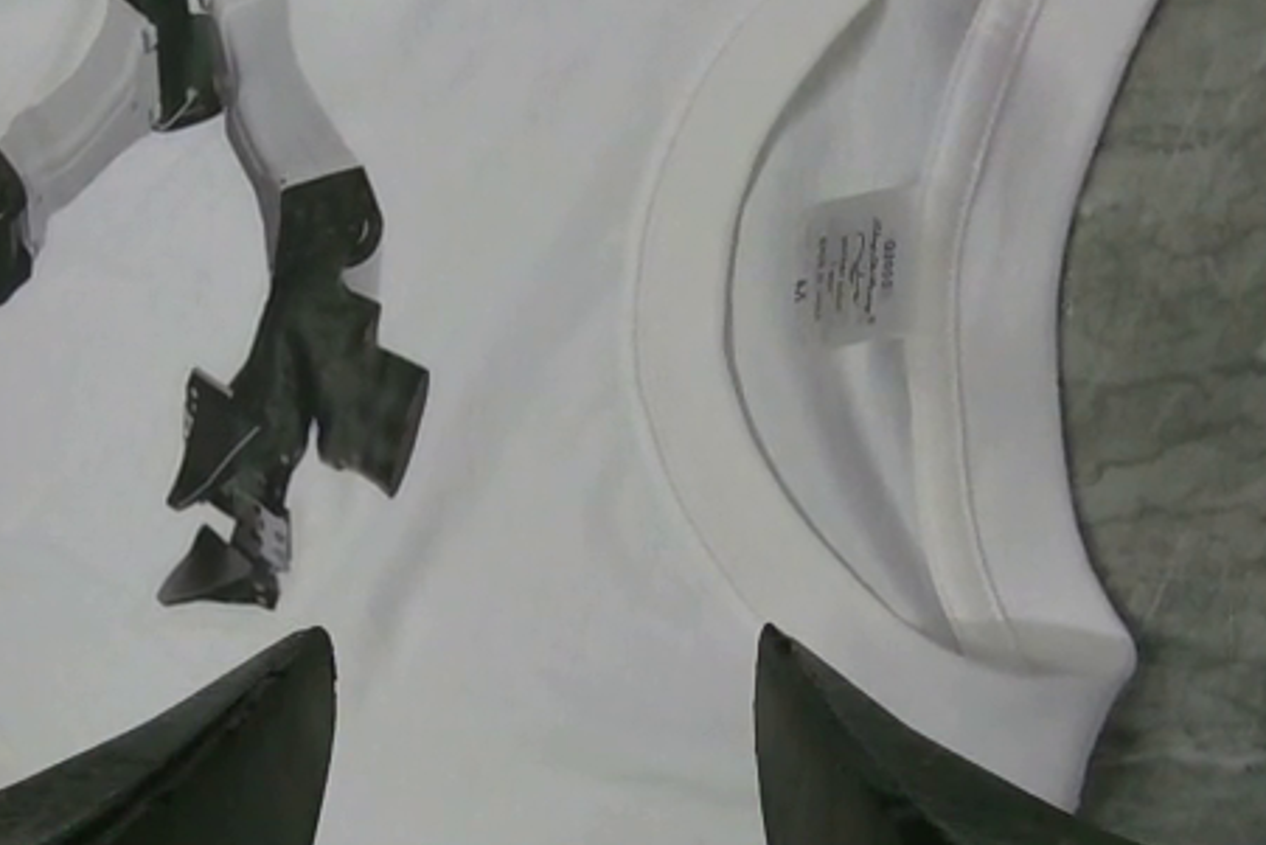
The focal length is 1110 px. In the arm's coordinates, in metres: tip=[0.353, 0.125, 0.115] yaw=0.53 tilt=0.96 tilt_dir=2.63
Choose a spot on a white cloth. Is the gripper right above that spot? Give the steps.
White cloth: pixel (602, 71)
Going straight down, the gripper lands at: (847, 576)
Gap right in the image ≈ -0.059 m
Gap up in the image ≈ 0.112 m
Image right, in the arm's axes = (cos(yaw), sin(yaw)) = (cos(0.53), sin(0.53)) = (0.863, 0.506)
Image up, in the arm's axes = (-sin(yaw), cos(yaw)) = (-0.506, 0.863)
Move = gap right × image right + gap up × image up = -0.059 × (0.863, 0.506) + 0.112 × (-0.506, 0.863) = (-0.108, 0.067) m
Goal = tip + move = (0.353, 0.125) + (-0.108, 0.067) = (0.245, 0.192) m
Distance to move = √((-0.108)² + 0.067²) = 0.127 m
Lined up (within 0.02 m)? 0.127 ≥ 0.02, so no
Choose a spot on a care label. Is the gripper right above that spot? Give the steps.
Care label: pixel (851, 276)
Going straight down, the gripper lands at: (847, 576)
Gap right in the image ≈ 0.001 m
Gap up in the image ≈ 0.061 m
Image right, in the arm's axes = (cos(yaw), sin(yaw)) = (cos(0.53), sin(0.53)) = (0.863, 0.506)
Image up, in the arm's axes = (-sin(yaw), cos(yaw)) = (-0.506, 0.863)
Move = gap right × image right + gap up × image up = 0.001 × (0.863, 0.506) + 0.061 × (-0.506, 0.863) = (-0.030, 0.053) m
Goal = tip + move = (0.353, 0.125) + (-0.030, 0.053) = (0.323, 0.178) m
Distance to move = √((-0.030)² + 0.053²) = 0.061 m
Lined up (within 0.02 m)? 0.061 ≥ 0.02, so no
